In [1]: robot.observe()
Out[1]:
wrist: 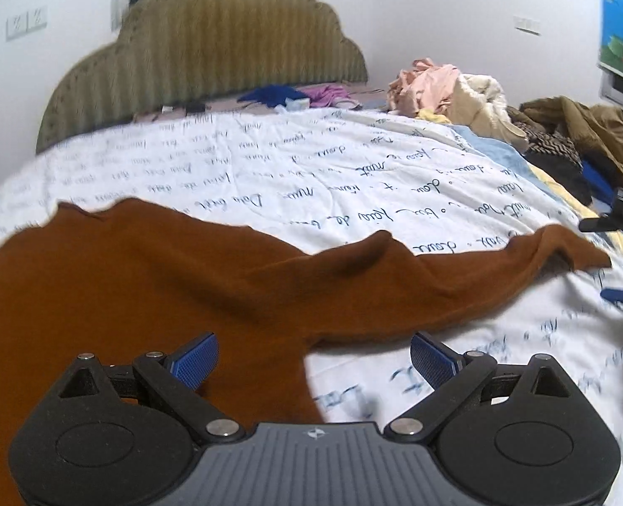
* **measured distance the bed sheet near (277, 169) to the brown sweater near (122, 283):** 27.3 cm.
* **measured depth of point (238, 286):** 22.1 cm.
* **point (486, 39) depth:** 139.9 cm.
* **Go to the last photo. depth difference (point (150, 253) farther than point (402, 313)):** 3.6 cm.
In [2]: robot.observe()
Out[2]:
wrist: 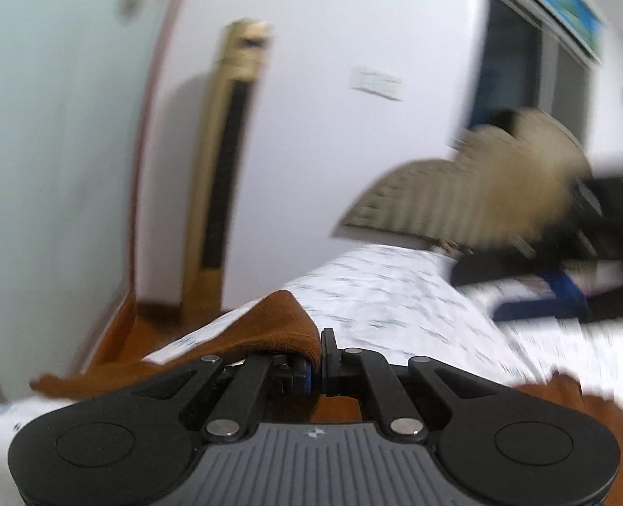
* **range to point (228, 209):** 82.9 cm.
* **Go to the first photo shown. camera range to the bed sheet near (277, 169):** 43.2 cm.
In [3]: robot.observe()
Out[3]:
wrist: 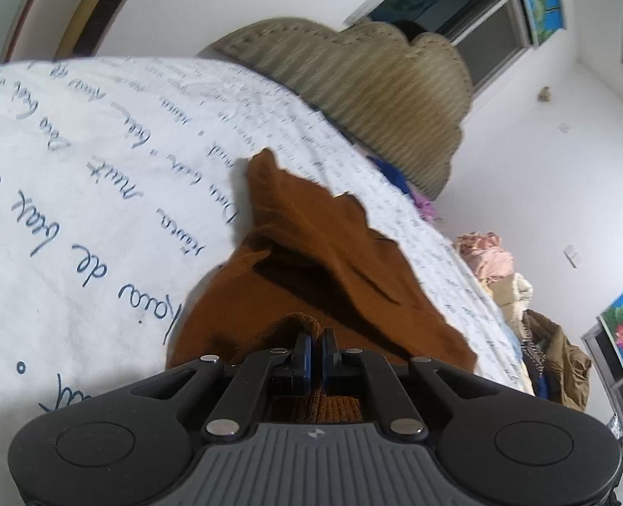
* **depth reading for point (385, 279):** 40.3 cm.
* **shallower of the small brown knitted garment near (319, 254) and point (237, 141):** The small brown knitted garment near (319, 254).
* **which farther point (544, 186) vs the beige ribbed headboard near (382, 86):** Point (544, 186).
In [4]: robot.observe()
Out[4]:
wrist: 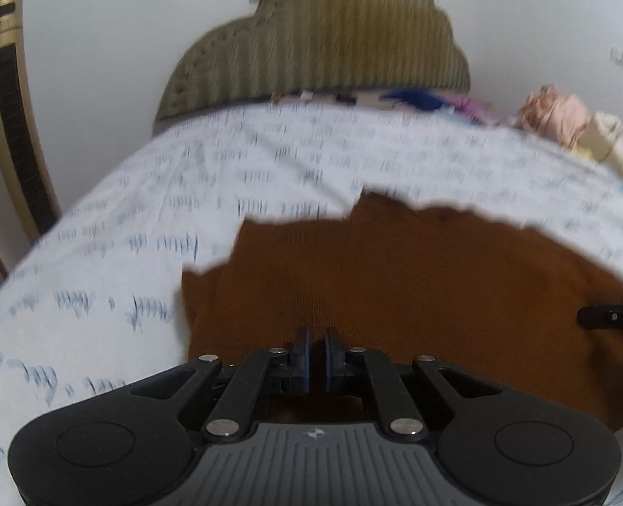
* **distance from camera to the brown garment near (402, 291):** 21.7 cm.
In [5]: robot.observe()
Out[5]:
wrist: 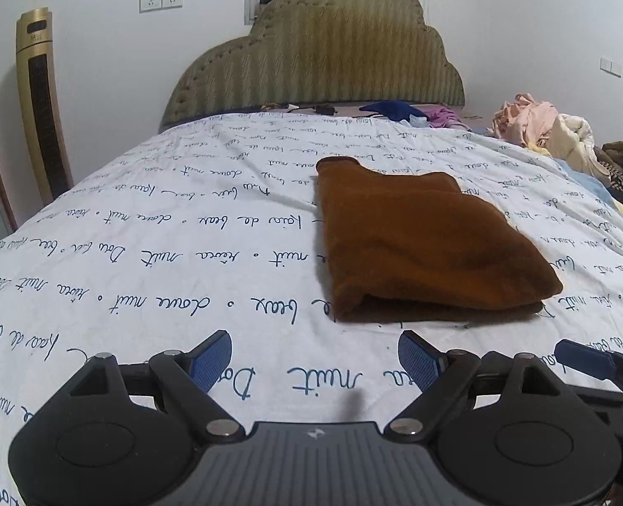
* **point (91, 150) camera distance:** 94.1 cm.
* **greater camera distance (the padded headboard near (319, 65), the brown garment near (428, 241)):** The padded headboard.
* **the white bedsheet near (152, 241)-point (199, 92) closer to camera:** The white bedsheet near (152, 241).
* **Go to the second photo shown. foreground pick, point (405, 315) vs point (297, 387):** Point (297, 387).
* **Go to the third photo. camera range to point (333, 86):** 125.0 cm.
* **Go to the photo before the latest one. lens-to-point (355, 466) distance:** 4.5 cm.
